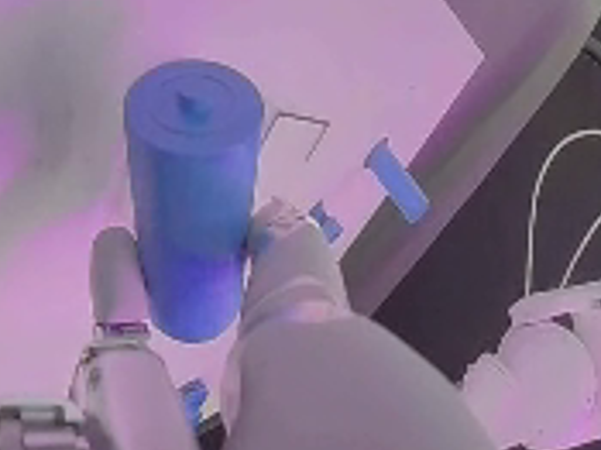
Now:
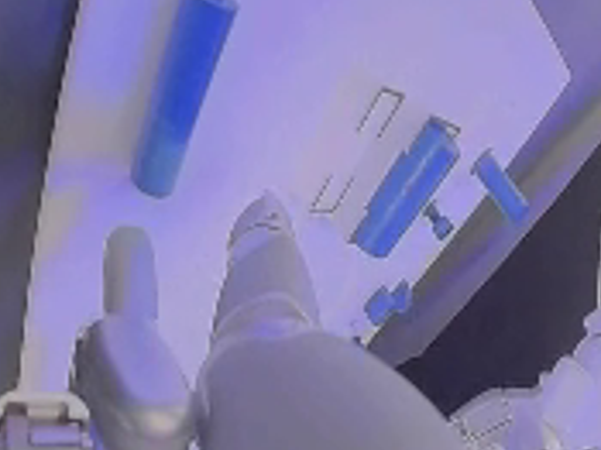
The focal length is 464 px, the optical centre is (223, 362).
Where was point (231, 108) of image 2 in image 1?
[1, 135]
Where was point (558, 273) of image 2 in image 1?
[481, 263]
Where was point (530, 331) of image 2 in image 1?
[454, 324]
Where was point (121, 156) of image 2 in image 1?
out of view
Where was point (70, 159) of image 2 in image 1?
out of view
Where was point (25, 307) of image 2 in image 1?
out of view
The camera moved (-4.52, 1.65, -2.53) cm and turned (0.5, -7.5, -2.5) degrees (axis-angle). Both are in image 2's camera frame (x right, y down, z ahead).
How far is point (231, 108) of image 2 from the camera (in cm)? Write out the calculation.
Match in image 1: (1, 135)
Lens distortion: too large to triangulate
Estimated depth ≈ 14.3 cm
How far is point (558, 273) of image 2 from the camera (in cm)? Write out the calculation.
Match in image 1: (481, 263)
Lens distortion: too large to triangulate
Estimated depth ≈ 67.5 cm
